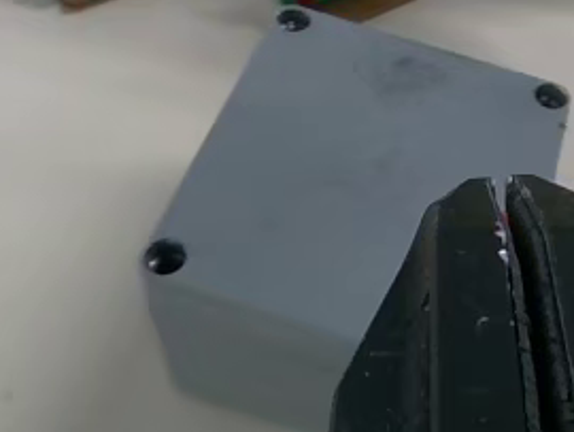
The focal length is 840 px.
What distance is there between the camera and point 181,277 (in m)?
0.158

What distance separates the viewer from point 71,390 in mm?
204

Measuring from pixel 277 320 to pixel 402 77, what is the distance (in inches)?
2.55

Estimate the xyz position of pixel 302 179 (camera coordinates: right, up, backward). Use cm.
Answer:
(0.3, 0.7, -17.0)

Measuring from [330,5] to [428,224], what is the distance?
0.207m

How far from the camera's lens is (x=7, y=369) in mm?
207

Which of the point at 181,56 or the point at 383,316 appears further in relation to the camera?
the point at 181,56

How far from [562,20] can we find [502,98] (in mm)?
104

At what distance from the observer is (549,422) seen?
0.061 meters

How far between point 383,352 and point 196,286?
93 mm

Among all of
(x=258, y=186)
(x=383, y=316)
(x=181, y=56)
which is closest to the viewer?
(x=383, y=316)

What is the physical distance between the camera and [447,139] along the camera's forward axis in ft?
0.580

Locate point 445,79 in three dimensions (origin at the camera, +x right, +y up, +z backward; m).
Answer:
(0.036, 0.031, -0.186)

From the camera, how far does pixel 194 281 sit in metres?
0.157

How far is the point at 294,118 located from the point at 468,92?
0.040 meters

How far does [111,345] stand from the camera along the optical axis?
0.211 m

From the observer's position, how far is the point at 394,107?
182 millimetres

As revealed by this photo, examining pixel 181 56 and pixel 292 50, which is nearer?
pixel 292 50

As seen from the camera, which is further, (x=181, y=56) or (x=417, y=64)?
(x=181, y=56)

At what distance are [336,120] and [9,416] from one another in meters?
0.098

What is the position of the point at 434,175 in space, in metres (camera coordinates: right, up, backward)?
(0.030, 0.008, -0.171)

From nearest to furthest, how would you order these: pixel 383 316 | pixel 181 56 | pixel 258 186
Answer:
pixel 383 316 → pixel 258 186 → pixel 181 56

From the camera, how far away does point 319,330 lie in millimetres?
153
